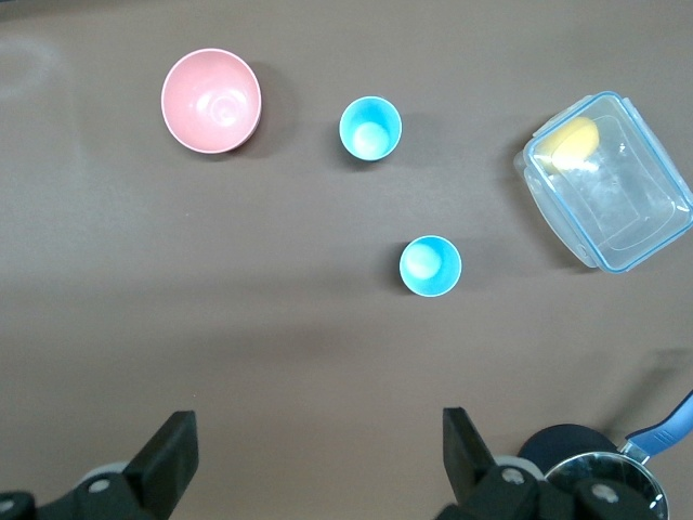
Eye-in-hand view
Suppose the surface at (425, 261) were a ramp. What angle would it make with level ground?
About 6°.
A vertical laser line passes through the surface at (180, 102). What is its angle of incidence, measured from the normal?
About 50°.
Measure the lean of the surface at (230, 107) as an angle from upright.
About 89°.
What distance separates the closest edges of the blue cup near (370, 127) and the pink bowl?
About 11.2 centimeters.
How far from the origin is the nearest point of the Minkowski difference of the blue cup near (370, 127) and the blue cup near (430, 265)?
About 12.4 centimeters.
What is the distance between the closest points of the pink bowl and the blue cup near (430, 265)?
About 26.9 centimeters.
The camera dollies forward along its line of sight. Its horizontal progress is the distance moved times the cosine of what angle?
About 84°.
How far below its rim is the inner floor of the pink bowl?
About 4.3 centimeters.
